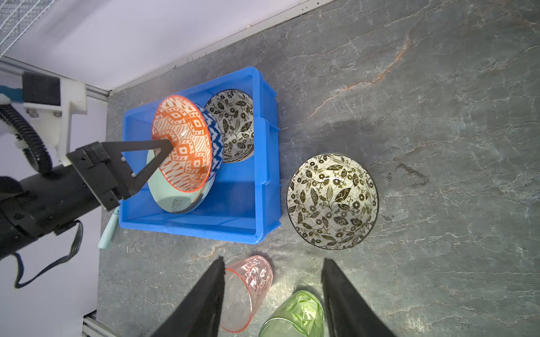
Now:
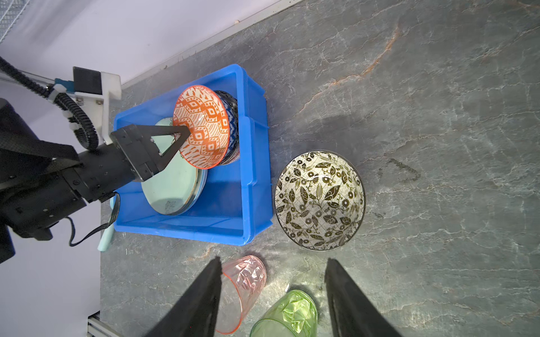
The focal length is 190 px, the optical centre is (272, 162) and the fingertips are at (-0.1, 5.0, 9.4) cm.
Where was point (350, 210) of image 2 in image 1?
[361, 212]
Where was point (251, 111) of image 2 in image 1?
[266, 112]
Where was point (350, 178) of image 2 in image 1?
[362, 181]
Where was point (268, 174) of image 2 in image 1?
[278, 175]
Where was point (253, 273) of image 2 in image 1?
[261, 273]
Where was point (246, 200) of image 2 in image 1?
[260, 199]
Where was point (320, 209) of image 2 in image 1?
[330, 210]
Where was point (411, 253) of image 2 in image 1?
[418, 256]
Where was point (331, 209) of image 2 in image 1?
[342, 210]
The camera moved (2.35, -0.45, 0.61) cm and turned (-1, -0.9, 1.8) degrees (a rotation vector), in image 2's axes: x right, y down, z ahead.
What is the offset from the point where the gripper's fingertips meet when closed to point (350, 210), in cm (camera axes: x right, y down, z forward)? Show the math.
Same point in image 1: (361, 212)
Lens distortion: small
Corrected for the turn = (361, 212) rotated by (1, 0.9, -1.8) degrees = (366, 206)
Disparity in x = 366 - 350 = 16 px
Pixels from centre = 366 - 272 = 94 px
Depth = (focal length · move right - pixels from centre · move ahead) / disparity = (190 · 2.35 - 94 · 0.61) / 16 = (446.5 - 57.34) / 16 = 389.16 / 16 = 24.3 cm
Right of the camera ≈ 9.9 cm
Down from the camera ≈ 5.8 cm
Offset = (right, down, depth) - fingertips = (9.9, 5.8, 24.3) - (-0.1, 5.0, 9.4) = (10.0, 0.8, 14.9) cm
Between the fingers? no
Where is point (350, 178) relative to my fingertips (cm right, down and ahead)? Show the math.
Same point in image 1: (362, 181)
Lens distortion: small
Corrected for the turn = (362, 181) rotated by (1, 0.9, -1.8) degrees = (366, 175)
Disparity in x = 366 - 350 = 16 px
Pixels from centre = 366 - 272 = 94 px
Depth = (focal length · move right - pixels from centre · move ahead) / disparity = (190 · 2.35 - 94 · 0.61) / 16 = (446.5 - 57.34) / 16 = 389.16 / 16 = 24.3 cm
Right of the camera = (x - centre x) · depth / focal length = (350 - 272) · 24.3 / 190 = 10.0 cm
Down from the camera = (y - centre y) · depth / focal length = (178 - 162) · 24.3 / 190 = 2.0 cm
Offset = (right, down, depth) - fingertips = (10.0, 2.0, 24.3) - (-0.1, 5.0, 9.4) = (10.1, -3.0, 14.9) cm
Between the fingers? no
